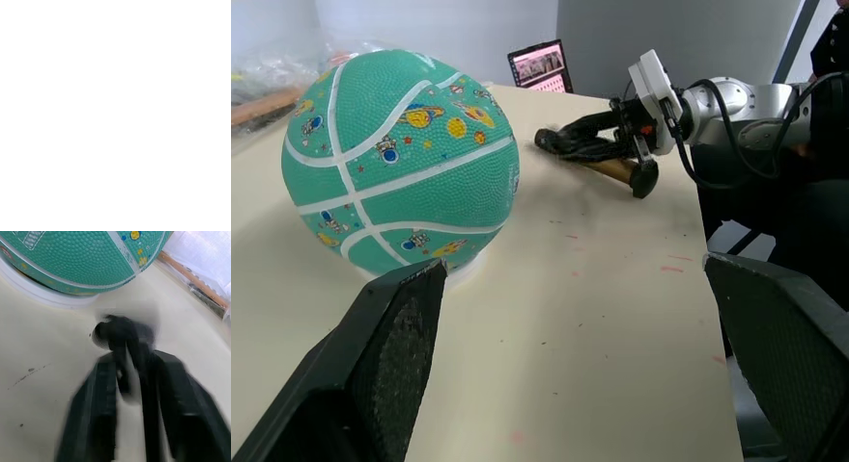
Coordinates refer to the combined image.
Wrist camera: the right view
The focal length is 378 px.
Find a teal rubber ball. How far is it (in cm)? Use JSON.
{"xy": [400, 163], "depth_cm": 21.8}
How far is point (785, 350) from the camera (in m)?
0.07
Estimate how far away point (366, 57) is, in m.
0.25
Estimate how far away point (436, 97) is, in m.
0.23
